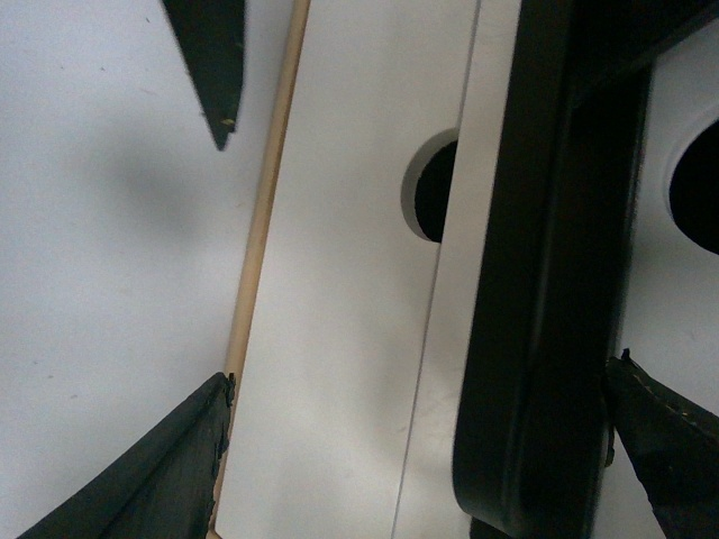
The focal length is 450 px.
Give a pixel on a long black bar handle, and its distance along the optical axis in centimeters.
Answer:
(551,282), 9.6 centimeters

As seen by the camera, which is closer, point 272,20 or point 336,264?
point 336,264

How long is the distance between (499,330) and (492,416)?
0.058ft

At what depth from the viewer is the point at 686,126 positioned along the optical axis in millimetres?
106

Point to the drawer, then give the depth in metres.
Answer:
(676, 79), 0.108 metres

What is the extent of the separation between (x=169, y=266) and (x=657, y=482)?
0.20 metres

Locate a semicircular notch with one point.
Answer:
(699, 185)

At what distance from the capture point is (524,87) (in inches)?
3.95

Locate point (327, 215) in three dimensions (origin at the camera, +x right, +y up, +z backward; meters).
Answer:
(-0.014, 0.026, -0.197)

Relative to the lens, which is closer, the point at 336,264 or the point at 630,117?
the point at 630,117

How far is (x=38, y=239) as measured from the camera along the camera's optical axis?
0.17 m

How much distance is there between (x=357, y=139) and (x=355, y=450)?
12.4 cm

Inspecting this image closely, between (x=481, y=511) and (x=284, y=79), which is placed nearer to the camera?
(x=481, y=511)

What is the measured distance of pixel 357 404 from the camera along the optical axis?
165mm

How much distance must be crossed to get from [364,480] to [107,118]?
178mm

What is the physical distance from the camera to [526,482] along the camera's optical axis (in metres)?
0.09

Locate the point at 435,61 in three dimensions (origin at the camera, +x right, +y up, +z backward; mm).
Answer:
(28, 79, -164)

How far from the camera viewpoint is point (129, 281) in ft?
0.65

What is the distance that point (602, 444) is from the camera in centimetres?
10.4

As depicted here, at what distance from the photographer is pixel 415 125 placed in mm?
167
